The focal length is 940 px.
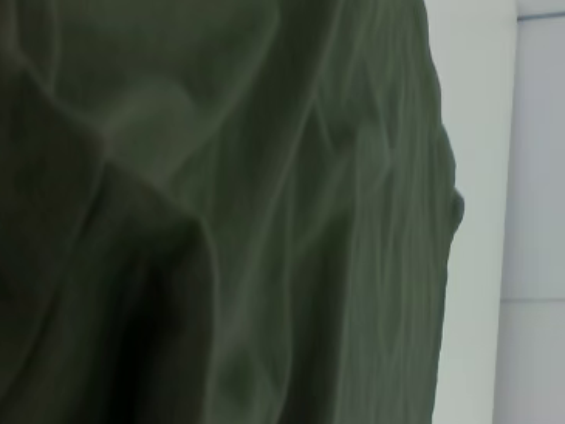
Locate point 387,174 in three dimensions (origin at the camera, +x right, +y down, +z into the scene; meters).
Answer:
(0.052, -0.019, 0.466)

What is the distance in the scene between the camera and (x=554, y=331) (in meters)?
0.95

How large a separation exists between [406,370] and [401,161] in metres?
0.11

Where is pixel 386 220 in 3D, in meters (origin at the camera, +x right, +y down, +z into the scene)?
(0.052, 0.004, 0.468)

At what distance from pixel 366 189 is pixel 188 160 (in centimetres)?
16.3

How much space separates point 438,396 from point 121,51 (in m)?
0.44

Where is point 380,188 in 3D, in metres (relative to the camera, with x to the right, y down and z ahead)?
(0.046, -0.012, 0.448)

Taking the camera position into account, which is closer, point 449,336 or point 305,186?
point 305,186

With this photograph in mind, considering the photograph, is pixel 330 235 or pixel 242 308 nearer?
pixel 242 308

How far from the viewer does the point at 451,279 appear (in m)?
0.67

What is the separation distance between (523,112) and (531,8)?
0.462ft

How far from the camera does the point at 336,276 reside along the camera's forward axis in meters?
0.35

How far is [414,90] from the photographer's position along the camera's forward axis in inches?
21.62

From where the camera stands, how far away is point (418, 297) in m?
0.54

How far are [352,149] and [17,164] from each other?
21.7 cm

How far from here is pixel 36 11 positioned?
188 millimetres

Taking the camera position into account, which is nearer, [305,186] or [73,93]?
[73,93]

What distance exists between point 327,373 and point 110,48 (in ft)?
0.48

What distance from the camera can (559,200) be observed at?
1.03m

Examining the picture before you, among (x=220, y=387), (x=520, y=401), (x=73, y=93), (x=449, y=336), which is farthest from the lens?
(x=520, y=401)

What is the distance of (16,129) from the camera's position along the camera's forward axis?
16.9 centimetres

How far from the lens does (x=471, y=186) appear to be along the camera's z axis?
2.555ft

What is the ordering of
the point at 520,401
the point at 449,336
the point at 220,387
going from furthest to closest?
the point at 520,401 > the point at 449,336 > the point at 220,387
